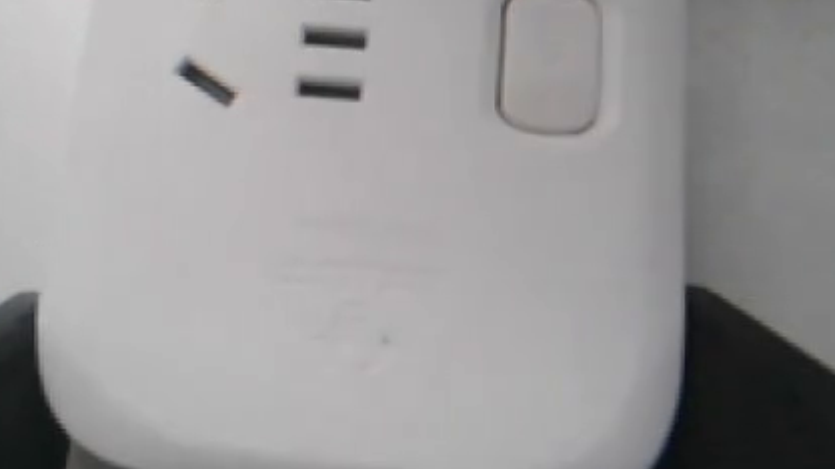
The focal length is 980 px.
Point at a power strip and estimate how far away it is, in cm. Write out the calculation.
Position in the image: (355, 165)
Edges: (78, 104), (681, 110)
Span in the image = √((681 − 78)² + (110 − 104)²) = 603 px
Physical span ≈ 7.1 cm
Distance = focal length × physical span / span in the image = 980 × 7.1 / 603 = 11.5 cm
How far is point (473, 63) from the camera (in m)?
0.12
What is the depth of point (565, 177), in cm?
11.1
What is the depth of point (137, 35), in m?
0.12
